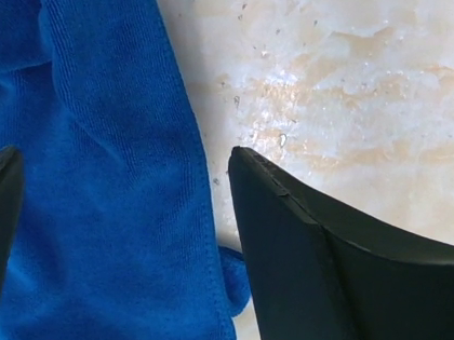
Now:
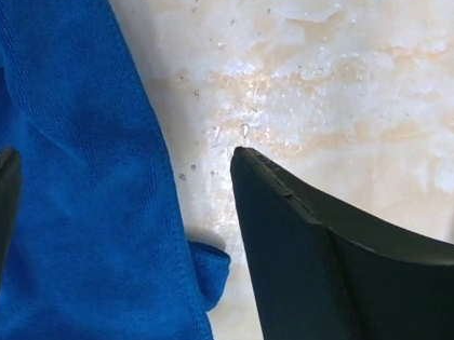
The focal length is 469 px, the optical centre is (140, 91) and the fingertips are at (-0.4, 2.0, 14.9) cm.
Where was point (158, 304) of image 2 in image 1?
[184, 305]
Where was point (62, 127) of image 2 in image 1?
[103, 125]
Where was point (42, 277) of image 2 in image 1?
[71, 270]
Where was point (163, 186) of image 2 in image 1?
[199, 190]
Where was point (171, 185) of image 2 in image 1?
[206, 189]
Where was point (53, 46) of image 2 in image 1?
[101, 45]
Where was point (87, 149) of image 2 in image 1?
[126, 148]
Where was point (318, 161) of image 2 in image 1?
[354, 176]
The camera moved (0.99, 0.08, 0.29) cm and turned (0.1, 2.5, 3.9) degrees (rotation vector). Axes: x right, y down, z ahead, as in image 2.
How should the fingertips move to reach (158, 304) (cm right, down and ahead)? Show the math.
In image 1: (184, 305)
Lens distortion: small
With the camera's turn undone = (184, 305) rotated by (-0.1, -2.5, -3.9) degrees = (178, 302)
Disparity in x = 178 - 158 = 20 px
Pixels from centre = 178 - 140 = 38 px
Depth = (focal length * move right - pixels from centre * move ahead) / disparity = (469 * 0.99 - 38 * 0.29) / 20 = (464.31 - 11.02) / 20 = 453.29 / 20 = 22.7 cm
Right of the camera = (x - centre x) * depth / focal length = (158 - 140) * 22.7 / 469 = 0.9 cm
Down from the camera = (y - centre y) * depth / focal length = (304 - 91) * 22.7 / 469 = 10.3 cm
From the fingertips = (right, down, depth) - fingertips = (0.9, 10.3, 22.7) - (-0.4, 2.0, 14.9) = (1.3, 8.3, 7.8) cm
Between the fingers? no
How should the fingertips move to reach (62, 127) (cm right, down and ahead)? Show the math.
In image 1: (103, 125)
Lens distortion: small
With the camera's turn undone = (103, 125) rotated by (-0.1, -2.5, -3.9) degrees = (85, 129)
Disparity in x = 85 - 62 = 23 px
Pixels from centre = 85 - 140 = -55 px
Depth = (focal length * move right - pixels from centre * move ahead) / disparity = (469 * 0.99 - (-55) * 0.29) / 23 = (464.31 - (-15.95)) / 23 = 480.26 / 23 = 20.9 cm
Right of the camera = (x - centre x) * depth / focal length = (62 - 140) * 20.9 / 469 = -3.5 cm
Down from the camera = (y - centre y) * depth / focal length = (127 - 91) * 20.9 / 469 = 1.6 cm
From the fingertips = (right, down, depth) - fingertips = (-3.5, 1.6, 20.9) - (-0.4, 2.0, 14.9) = (-3.1, -0.4, 6.0) cm
Between the fingers? no
